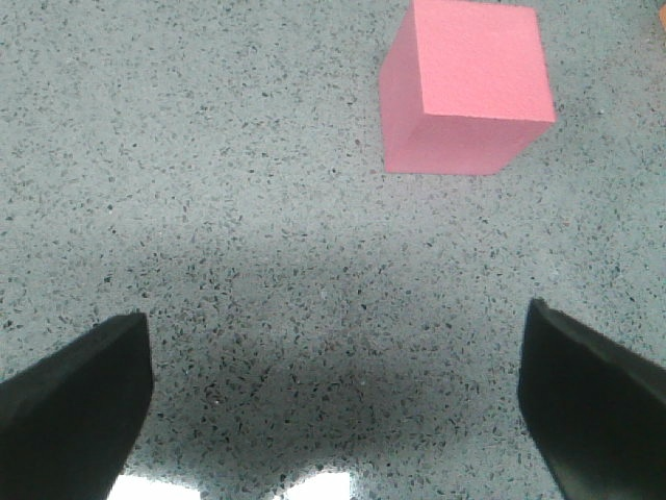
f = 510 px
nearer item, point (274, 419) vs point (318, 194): point (274, 419)
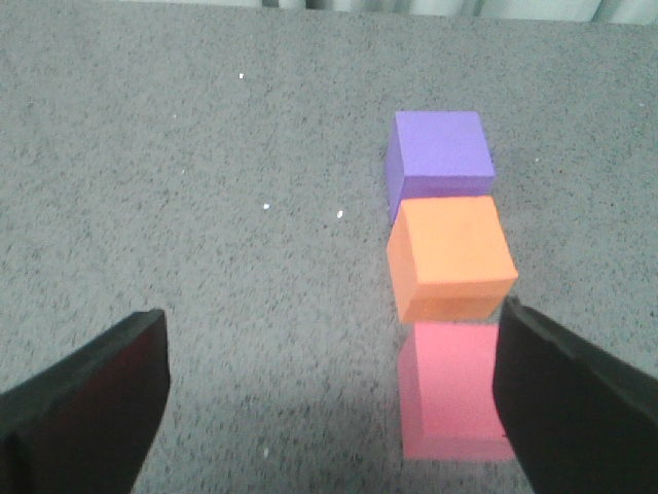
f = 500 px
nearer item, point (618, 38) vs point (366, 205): point (366, 205)
